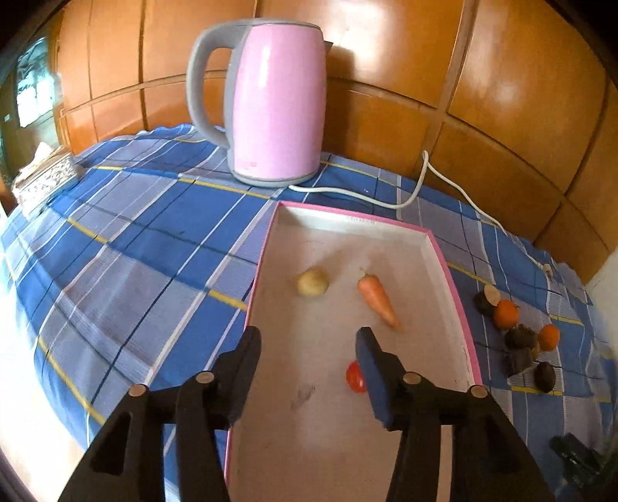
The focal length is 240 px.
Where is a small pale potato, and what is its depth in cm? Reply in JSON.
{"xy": [312, 283], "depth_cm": 20.1}
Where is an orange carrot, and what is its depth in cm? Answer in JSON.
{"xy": [370, 286], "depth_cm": 20.2}
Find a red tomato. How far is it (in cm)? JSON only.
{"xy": [355, 377], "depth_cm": 14.8}
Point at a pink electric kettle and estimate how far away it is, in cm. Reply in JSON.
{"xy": [275, 82], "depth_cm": 21.4}
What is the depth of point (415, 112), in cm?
33.6
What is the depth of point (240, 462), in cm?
11.2
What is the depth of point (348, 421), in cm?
14.2
